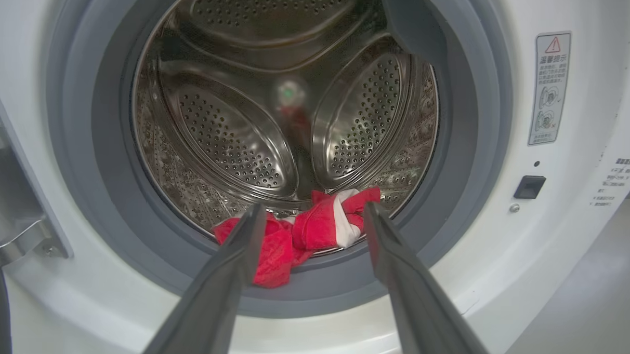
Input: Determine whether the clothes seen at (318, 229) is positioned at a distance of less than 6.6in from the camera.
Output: No.
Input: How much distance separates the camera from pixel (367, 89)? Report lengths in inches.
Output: 20.1
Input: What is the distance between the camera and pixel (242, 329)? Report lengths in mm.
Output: 269
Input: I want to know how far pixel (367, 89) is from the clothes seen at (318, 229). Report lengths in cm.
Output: 32.6
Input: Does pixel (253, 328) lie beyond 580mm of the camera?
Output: No.
